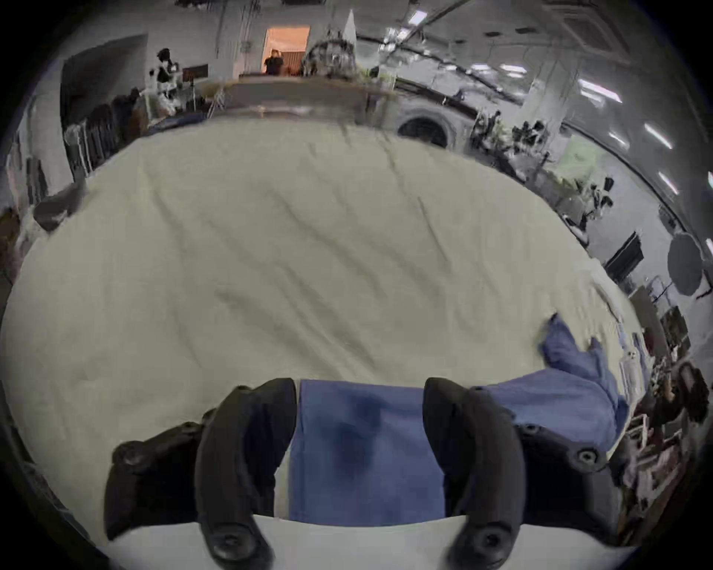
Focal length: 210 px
The distance between the camera and pixel (468, 131) comes out to 0.951 m.
The distance separating pixel (310, 396) and pixel (525, 325) is roughly 0.275 m.
In this photo, of pixel (345, 189) and pixel (310, 396), the one closer to the camera is pixel (310, 396).
Measured from the camera, pixel (525, 325) sits behind pixel (336, 285) by 0.029 m.
Comparing how far pixel (206, 402) and pixel (477, 231) are from the camera, the farther is pixel (477, 231).
Pixel (206, 402) and pixel (477, 231) are 0.413 m apart.
